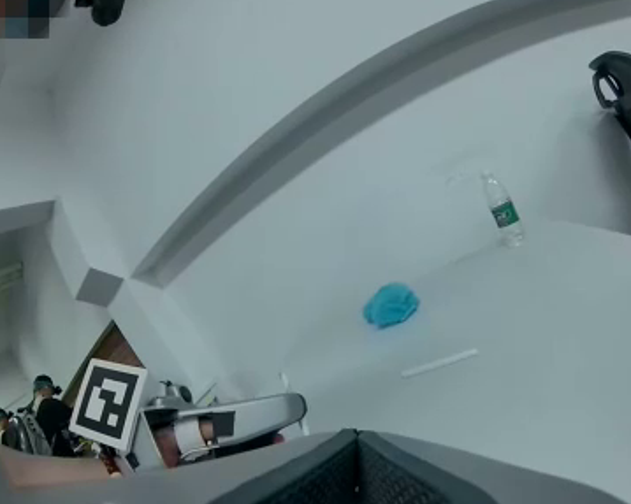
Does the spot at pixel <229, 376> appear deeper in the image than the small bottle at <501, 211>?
yes
